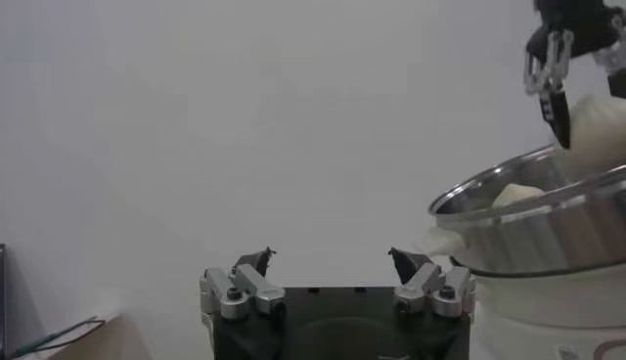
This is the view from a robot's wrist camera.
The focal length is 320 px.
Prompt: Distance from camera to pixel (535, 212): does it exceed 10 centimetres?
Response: Yes.

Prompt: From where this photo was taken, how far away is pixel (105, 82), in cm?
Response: Approximately 73.8 centimetres.

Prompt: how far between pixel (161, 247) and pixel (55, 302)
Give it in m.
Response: Approximately 0.309 metres.

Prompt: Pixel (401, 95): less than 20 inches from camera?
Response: No.

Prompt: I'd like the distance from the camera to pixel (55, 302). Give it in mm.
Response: Approximately 775 millimetres.

